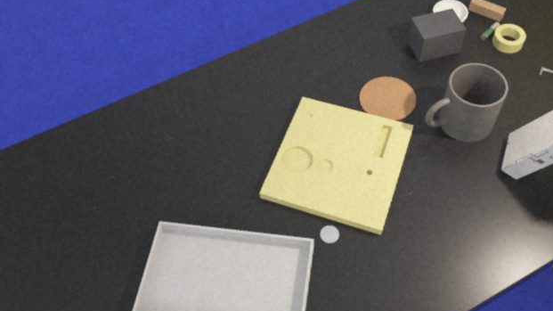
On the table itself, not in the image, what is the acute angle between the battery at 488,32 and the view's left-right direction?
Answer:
43°
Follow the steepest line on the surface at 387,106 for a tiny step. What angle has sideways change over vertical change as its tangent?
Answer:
90°
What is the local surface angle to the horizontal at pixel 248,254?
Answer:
0°
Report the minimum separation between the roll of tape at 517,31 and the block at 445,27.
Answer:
6.1 centimetres
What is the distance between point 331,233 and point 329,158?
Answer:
11.5 centimetres
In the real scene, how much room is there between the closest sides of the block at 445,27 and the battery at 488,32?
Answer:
4.5 centimetres
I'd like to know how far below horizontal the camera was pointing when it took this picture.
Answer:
57°
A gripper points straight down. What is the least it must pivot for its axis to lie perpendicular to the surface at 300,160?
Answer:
0°
